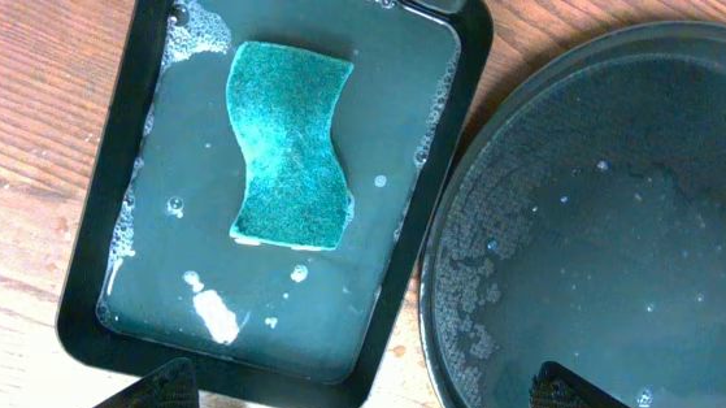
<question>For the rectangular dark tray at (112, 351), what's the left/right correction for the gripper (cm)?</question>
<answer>15.4 cm to the left</answer>
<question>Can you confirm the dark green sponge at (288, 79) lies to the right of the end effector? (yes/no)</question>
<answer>no</answer>
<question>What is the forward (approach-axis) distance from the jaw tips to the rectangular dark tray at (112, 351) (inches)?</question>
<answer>5.0 in</answer>
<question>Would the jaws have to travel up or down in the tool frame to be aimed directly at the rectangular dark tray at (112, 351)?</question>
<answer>down</answer>
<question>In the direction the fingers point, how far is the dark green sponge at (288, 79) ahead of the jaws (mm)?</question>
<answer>191 mm</answer>
